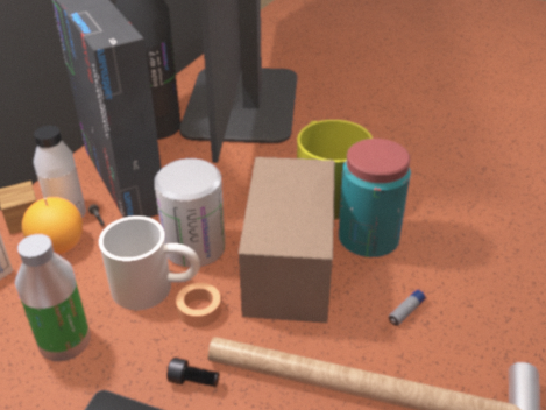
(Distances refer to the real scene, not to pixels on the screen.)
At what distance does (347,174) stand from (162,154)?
32.9 centimetres

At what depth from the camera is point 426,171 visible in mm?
908

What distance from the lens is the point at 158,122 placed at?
37.61 inches

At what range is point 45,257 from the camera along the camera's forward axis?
1.939 feet

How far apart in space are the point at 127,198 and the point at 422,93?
1.734 feet

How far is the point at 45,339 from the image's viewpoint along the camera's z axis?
63.8 centimetres

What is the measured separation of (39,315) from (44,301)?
0.02 meters

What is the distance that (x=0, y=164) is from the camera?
3.917 feet

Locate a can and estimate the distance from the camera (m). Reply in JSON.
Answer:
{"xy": [191, 210], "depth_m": 0.704}

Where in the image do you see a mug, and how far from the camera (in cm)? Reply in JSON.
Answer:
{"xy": [144, 271], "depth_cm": 68.1}

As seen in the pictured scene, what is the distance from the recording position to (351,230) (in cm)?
75.7

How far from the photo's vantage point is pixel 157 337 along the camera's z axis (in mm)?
685

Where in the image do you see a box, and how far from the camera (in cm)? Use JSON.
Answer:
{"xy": [111, 96], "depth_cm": 70.8}

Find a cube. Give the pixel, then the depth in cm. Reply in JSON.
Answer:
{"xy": [15, 204], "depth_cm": 78.9}

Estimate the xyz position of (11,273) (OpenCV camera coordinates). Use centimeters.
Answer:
(-31.0, 8.1, 75.7)

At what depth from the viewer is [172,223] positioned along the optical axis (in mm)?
720

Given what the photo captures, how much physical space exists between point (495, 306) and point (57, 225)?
49.5 cm

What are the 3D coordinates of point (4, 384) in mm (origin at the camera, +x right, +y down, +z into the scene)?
(-268, 179, 637)
